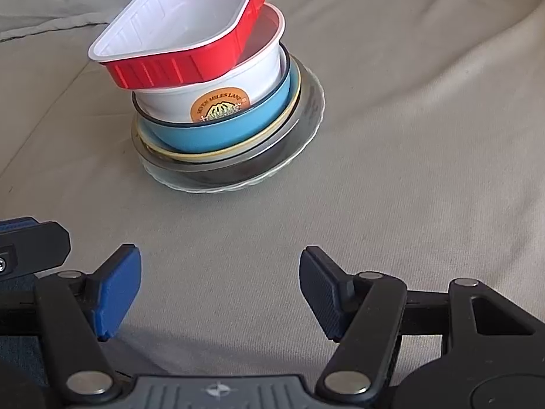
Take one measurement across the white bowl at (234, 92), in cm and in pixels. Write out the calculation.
True size ≈ 10.9 cm
Edges: (161, 120), (280, 40)
Size in the image = √((280 − 161)² + (120 − 40)²) = 143 px
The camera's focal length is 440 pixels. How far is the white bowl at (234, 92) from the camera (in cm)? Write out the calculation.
Distance from the camera = focal length × true size / size in the image = 440 × 10.9 / 143 = 33.5 cm
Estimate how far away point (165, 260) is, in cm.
37.1
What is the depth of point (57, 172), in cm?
51.1
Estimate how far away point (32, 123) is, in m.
0.633
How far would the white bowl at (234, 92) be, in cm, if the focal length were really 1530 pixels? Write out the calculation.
Distance from the camera = focal length × true size / size in the image = 1530 × 10.9 / 143 = 116.6 cm
